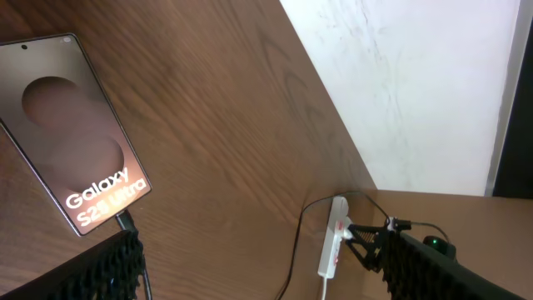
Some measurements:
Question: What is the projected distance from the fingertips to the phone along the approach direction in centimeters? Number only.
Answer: 13.8

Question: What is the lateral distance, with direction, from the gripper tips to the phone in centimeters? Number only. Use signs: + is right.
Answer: -17.2

